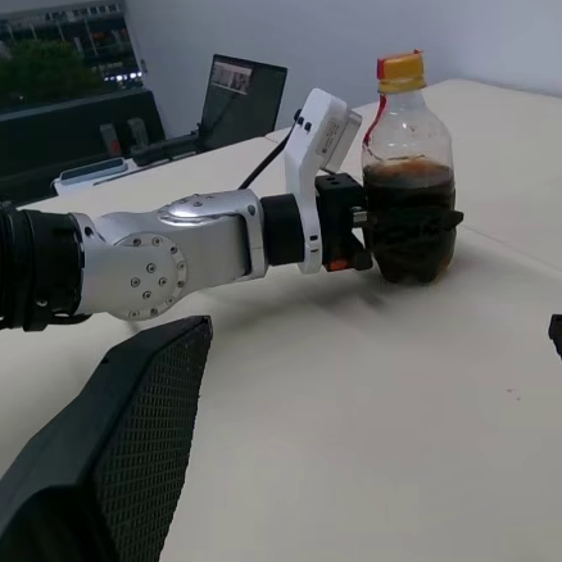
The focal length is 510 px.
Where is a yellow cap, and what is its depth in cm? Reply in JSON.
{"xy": [400, 72], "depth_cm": 31.5}
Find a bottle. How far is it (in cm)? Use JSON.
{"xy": [406, 148], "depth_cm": 32.9}
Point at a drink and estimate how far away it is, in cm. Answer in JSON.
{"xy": [411, 250], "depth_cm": 35.3}
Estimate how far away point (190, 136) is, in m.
1.127
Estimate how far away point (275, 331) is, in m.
0.350
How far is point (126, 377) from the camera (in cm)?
6.9
